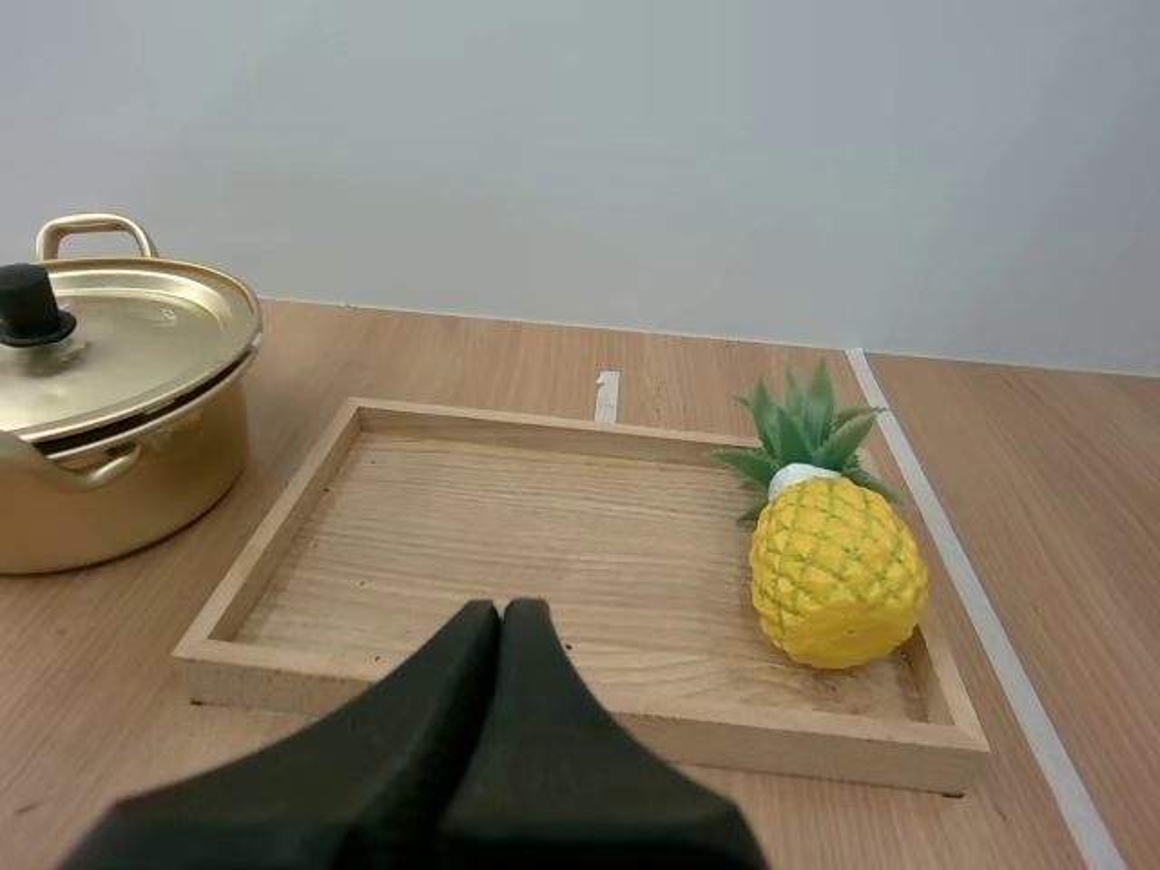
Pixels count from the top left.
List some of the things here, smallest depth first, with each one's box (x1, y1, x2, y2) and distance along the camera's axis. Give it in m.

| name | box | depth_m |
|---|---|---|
| yellow toy pineapple | [714, 362, 928, 669] | 0.221 |
| gold metal pot | [0, 214, 261, 575] | 0.241 |
| wooden tray | [174, 399, 988, 792] | 0.307 |

